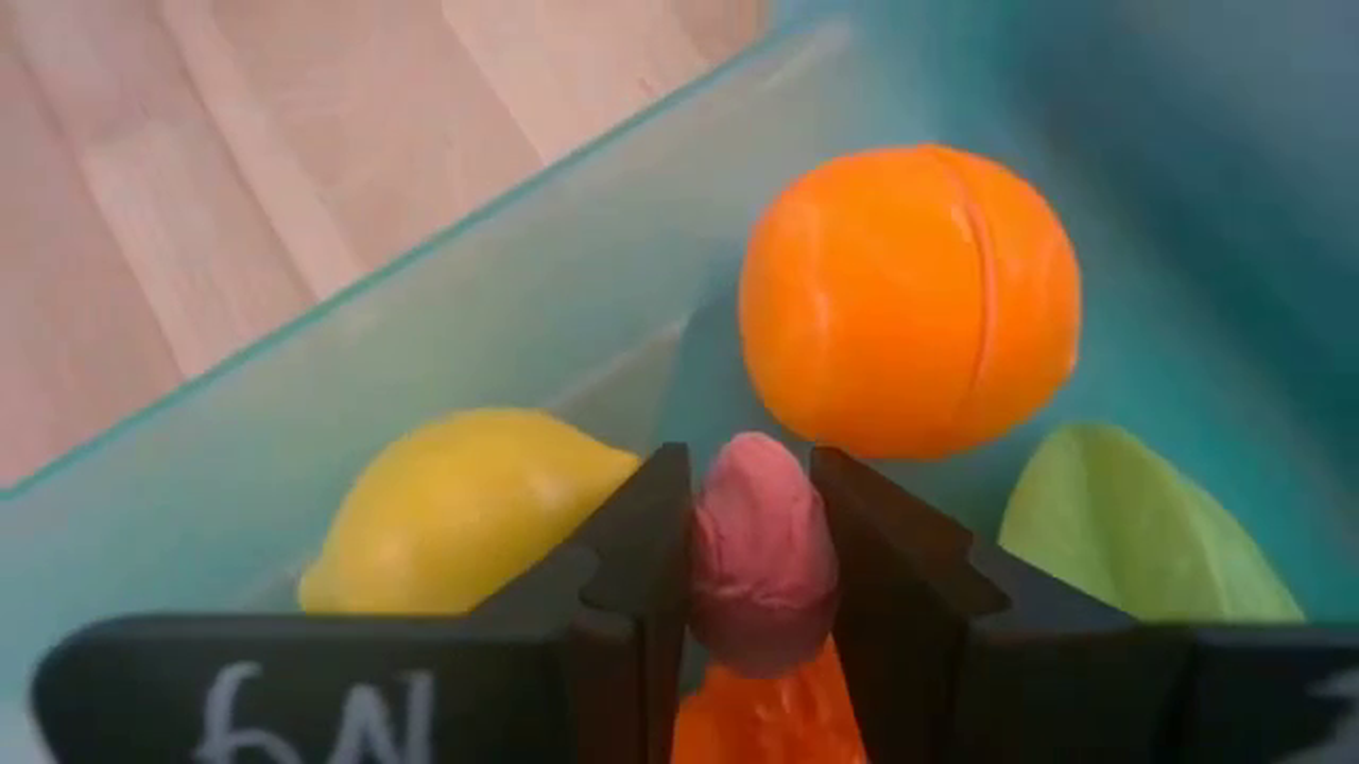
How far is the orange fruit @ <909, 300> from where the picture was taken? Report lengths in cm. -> About 10 centimeters.
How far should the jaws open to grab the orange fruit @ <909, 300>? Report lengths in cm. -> Somewhere near 5 centimeters.
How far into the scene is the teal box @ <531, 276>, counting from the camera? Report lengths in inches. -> That's 6 inches.
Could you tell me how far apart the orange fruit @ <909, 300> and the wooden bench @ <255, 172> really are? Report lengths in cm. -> Approximately 15 centimeters.
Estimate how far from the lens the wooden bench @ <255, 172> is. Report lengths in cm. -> I'd say 16 centimeters.
